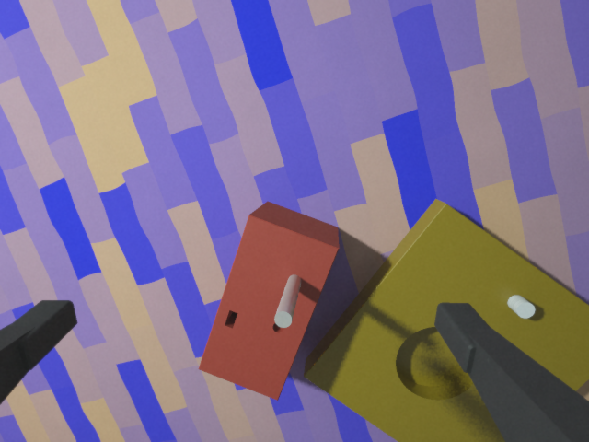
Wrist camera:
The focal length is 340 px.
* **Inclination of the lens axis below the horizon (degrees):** 77
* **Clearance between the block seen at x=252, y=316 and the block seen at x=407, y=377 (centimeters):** 1.4
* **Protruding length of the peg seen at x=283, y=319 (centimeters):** 4.4
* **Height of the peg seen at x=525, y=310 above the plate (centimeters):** 1.1
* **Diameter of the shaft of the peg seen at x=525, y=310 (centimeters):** 1.0
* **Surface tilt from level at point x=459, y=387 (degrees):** 90
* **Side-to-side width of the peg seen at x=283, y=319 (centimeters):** 0.7
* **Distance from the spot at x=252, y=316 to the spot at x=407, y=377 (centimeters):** 12.5
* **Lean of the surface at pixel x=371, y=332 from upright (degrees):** 90
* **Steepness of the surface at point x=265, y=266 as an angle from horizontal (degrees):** 0
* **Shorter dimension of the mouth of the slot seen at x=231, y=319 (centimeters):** 0.5
